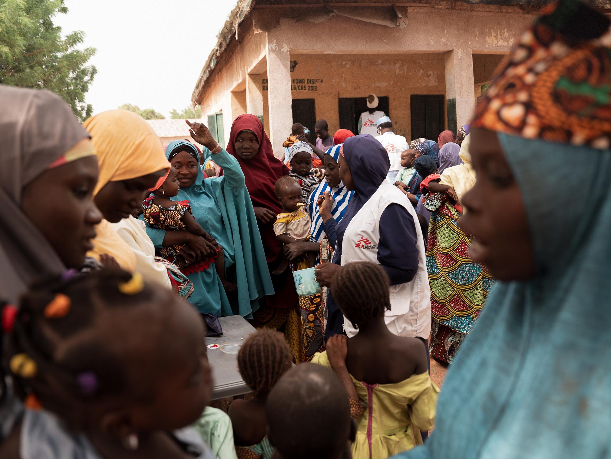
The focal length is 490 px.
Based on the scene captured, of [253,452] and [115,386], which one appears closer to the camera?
[115,386]

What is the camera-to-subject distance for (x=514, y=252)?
3.08 ft

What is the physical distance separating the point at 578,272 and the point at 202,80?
1615cm

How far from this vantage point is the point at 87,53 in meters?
19.9

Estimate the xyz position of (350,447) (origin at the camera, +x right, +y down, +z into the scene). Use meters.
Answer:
(0.17, 0.83, 1.87)

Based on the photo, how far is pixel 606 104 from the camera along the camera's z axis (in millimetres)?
857

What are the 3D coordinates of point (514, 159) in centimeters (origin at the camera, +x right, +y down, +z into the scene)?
(38, -13, 89)

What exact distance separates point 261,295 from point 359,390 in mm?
2031

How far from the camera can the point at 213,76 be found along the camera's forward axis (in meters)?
15.6

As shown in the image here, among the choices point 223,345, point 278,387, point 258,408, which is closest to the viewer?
point 278,387

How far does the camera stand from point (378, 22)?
842 cm

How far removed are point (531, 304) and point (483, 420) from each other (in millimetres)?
259

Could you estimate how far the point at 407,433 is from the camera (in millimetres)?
2290

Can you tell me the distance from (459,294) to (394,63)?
28.6ft

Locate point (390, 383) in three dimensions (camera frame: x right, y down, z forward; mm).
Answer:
(383, 691, 2212)

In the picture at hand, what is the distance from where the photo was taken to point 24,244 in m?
1.11

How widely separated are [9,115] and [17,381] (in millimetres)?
606

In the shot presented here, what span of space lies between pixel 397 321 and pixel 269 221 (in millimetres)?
1709

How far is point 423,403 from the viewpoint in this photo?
219cm

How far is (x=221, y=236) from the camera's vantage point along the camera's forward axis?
3.94 metres

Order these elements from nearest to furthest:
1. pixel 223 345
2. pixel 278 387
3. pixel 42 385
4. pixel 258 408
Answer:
pixel 42 385
pixel 278 387
pixel 258 408
pixel 223 345

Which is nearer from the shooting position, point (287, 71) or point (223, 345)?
point (223, 345)

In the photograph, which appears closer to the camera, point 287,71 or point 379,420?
point 379,420
